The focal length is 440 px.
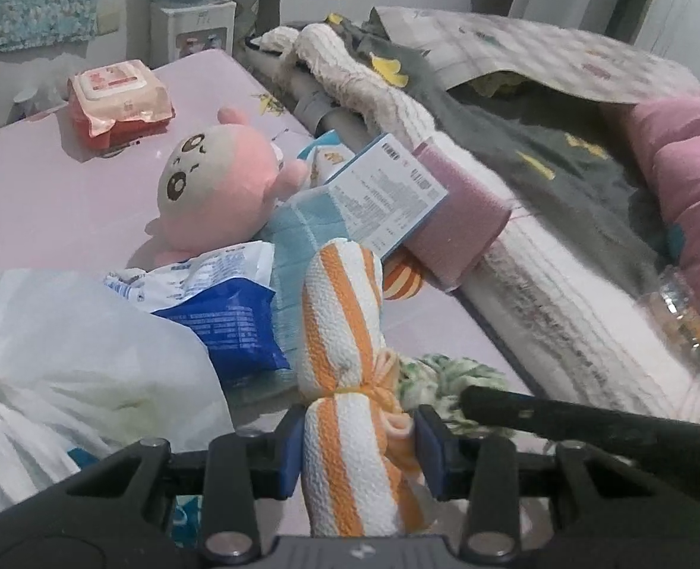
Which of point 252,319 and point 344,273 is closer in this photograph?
point 344,273

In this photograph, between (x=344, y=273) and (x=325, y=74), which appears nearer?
(x=344, y=273)

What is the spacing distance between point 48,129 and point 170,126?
182 millimetres

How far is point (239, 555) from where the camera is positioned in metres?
0.06

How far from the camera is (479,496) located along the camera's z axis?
0.237 feet

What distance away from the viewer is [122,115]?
0.42 m

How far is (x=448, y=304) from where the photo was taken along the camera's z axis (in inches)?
13.70

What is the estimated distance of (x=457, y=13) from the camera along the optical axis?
65.9 cm

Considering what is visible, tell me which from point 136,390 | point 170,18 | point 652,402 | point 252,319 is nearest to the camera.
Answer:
point 136,390

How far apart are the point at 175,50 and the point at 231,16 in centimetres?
22.9

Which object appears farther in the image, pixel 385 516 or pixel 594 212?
pixel 594 212

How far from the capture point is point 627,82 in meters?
0.58

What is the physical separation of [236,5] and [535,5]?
6.133 ft

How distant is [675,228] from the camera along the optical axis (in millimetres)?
386

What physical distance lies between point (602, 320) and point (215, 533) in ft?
1.09

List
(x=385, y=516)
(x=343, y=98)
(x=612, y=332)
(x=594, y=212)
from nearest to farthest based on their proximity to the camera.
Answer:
(x=385, y=516)
(x=612, y=332)
(x=594, y=212)
(x=343, y=98)

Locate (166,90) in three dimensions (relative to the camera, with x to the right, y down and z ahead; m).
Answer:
(-0.210, -0.224, 0.443)

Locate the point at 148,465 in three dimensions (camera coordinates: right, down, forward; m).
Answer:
(-0.043, 0.037, 0.081)

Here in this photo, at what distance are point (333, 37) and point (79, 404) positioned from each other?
532 mm

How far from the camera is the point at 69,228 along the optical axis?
1.136 feet

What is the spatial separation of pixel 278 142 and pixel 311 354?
1.174ft

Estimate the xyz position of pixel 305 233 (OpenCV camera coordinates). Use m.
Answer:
(-0.029, -0.033, 0.286)

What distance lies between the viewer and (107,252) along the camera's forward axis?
0.33 meters
